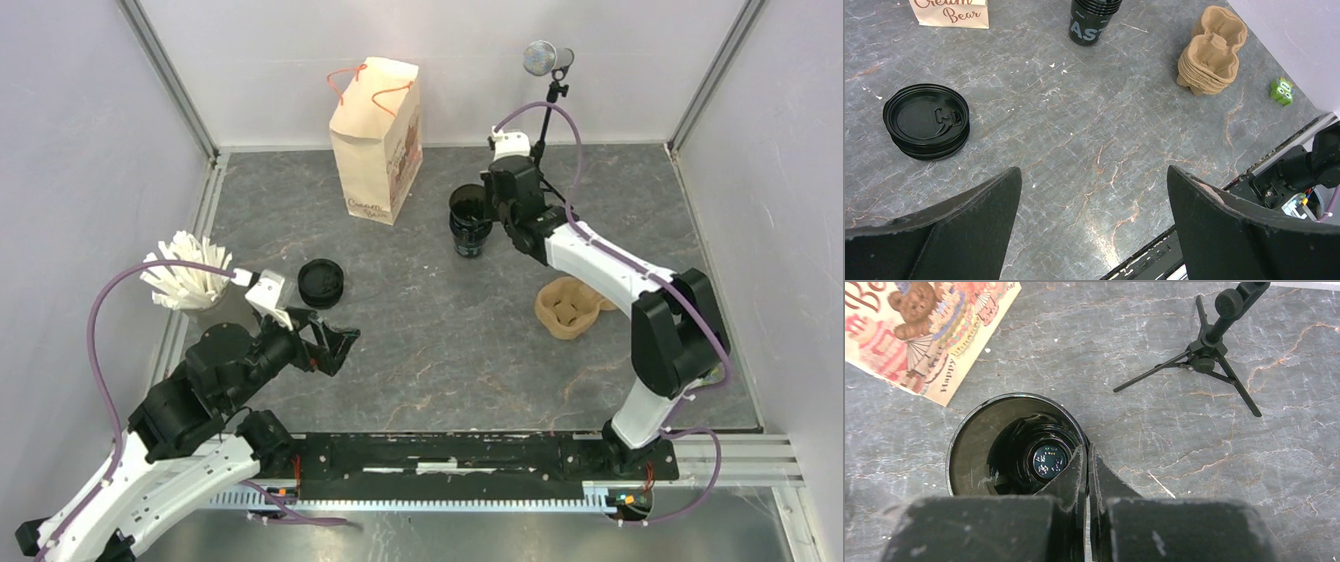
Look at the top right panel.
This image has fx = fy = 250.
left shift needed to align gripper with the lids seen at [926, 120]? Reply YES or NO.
YES
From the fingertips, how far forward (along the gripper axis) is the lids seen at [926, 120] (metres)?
0.15
